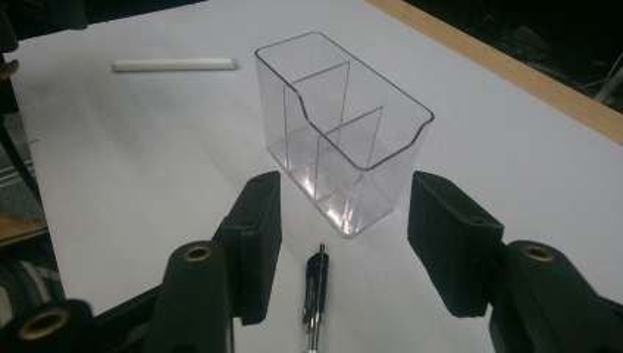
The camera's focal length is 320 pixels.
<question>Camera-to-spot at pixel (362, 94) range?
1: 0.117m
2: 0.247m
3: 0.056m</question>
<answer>2</answer>
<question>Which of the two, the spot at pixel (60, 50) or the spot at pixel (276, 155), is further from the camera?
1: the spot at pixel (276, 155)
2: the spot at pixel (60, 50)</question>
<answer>2</answer>
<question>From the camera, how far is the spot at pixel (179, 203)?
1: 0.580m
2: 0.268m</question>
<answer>2</answer>
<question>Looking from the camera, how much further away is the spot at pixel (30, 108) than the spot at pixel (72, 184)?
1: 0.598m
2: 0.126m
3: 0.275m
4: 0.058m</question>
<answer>4</answer>
